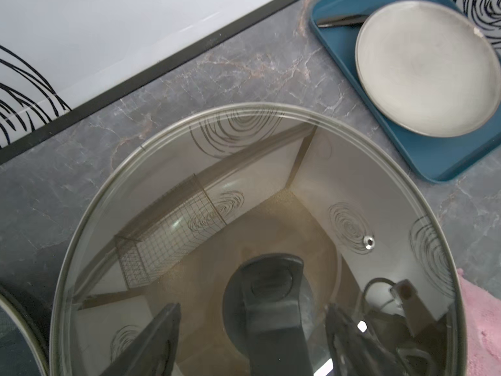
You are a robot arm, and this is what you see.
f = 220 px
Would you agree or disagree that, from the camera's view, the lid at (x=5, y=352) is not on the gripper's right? agree
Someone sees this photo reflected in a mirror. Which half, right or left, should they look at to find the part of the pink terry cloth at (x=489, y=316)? left
